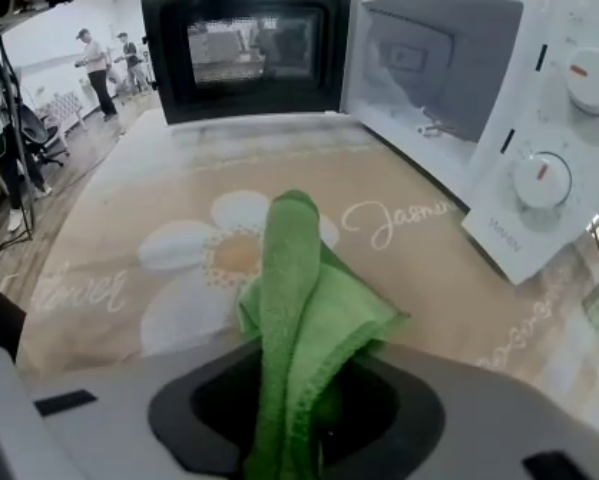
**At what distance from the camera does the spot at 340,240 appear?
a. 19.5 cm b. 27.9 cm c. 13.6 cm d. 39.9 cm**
a

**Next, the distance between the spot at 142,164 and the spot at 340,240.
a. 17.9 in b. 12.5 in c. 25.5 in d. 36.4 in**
b

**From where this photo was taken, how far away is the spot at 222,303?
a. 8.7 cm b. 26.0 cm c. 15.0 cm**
c

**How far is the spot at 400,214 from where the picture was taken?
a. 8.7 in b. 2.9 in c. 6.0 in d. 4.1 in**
a

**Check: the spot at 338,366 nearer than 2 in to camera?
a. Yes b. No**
b

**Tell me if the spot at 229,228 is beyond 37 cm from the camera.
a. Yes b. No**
b

